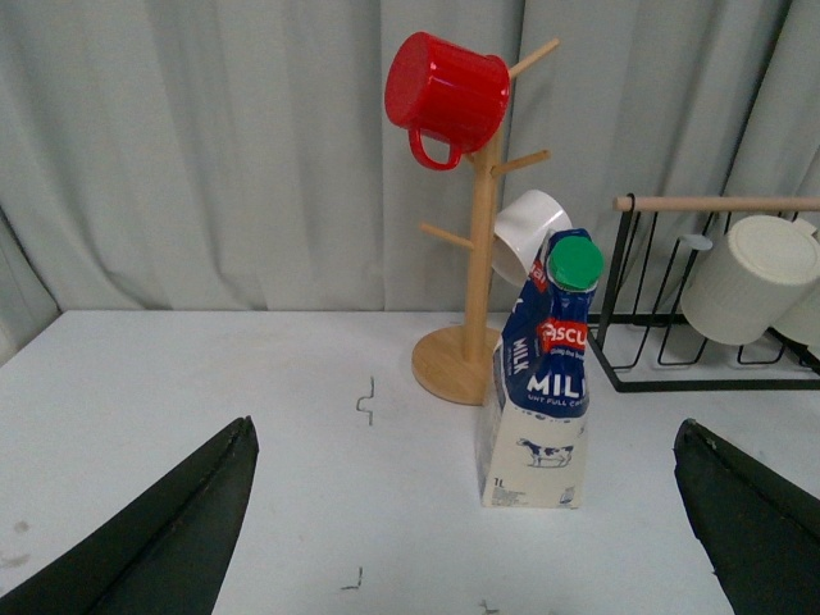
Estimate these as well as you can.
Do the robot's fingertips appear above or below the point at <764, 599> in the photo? above
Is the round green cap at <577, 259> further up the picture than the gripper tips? yes
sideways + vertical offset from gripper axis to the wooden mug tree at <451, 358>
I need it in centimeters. 3.6 cm right; 23.8 cm down
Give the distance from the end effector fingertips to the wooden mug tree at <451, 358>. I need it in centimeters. 43.8 cm
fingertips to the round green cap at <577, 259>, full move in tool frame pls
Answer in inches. 3.5 in right; 2.0 in down; 7.6 in forward
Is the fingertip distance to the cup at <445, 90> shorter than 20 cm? no
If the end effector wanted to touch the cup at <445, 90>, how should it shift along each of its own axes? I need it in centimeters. 1.6 cm right; 2.8 cm up; 30.5 cm forward
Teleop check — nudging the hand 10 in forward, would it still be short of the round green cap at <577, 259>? no
